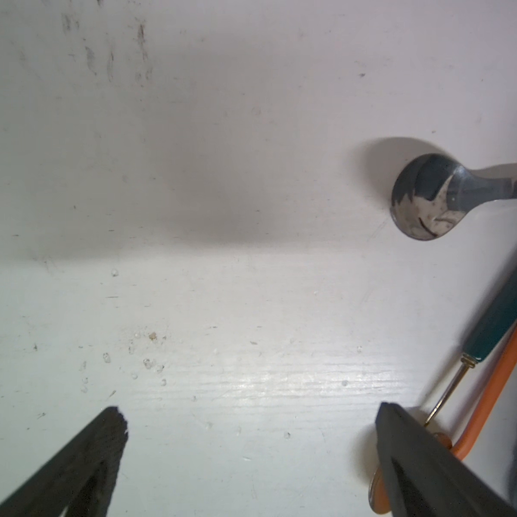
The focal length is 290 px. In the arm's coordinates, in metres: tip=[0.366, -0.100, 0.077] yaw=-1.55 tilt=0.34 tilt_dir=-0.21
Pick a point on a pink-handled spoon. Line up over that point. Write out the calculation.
Pink-handled spoon: at (427, 196)
Spot straight below the gripper: (245, 334)
Offset right in the image ≈ 0.080 m
Offset up in the image ≈ 0.069 m
Image right, in the arm's axes = (cos(yaw), sin(yaw)) = (cos(-1.55), sin(-1.55)) = (0.021, -1.000)
Image up, in the arm's axes = (-sin(yaw), cos(yaw)) = (1.000, 0.021)
Move = offset right · image right + offset up · image up = 0.080 · (0.021, -1.000) + 0.069 · (1.000, 0.021) = (0.071, -0.079) m
Goal = tip + move = (0.366, -0.100) + (0.071, -0.079) = (0.437, -0.179) m
Distance to move = √(0.071² + (-0.079)²) = 0.106 m
Already lined up (within 0.02 m)? 0.106 ≥ 0.02, so no
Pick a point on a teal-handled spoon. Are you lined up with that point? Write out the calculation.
Teal-handled spoon: at (512, 295)
Spot straight below the gripper: (245, 334)
Offset right in the image ≈ 0.150 m
Offset up in the image ≈ 0.020 m
Image right, in the arm's axes = (cos(yaw), sin(yaw)) = (cos(-1.55), sin(-1.55)) = (0.021, -1.000)
Image up, in the arm's axes = (-sin(yaw), cos(yaw)) = (1.000, 0.021)
Move = offset right · image right + offset up · image up = 0.150 · (0.021, -1.000) + 0.020 · (1.000, 0.021) = (0.023, -0.150) m
Goal = tip + move = (0.366, -0.100) + (0.023, -0.150) = (0.389, -0.250) m
Distance to move = √(0.023² + (-0.150)²) = 0.152 m
Lined up (within 0.02 m)? 0.152 ≥ 0.02, so no
